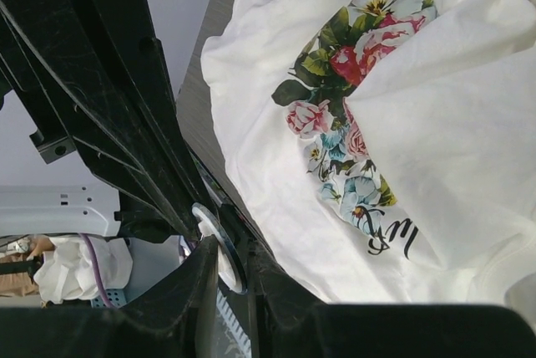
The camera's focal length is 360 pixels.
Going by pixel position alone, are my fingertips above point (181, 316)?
yes
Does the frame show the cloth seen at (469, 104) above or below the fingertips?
above
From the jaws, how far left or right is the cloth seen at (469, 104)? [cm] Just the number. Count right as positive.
12.6
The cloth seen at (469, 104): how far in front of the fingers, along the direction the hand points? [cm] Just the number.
8.0
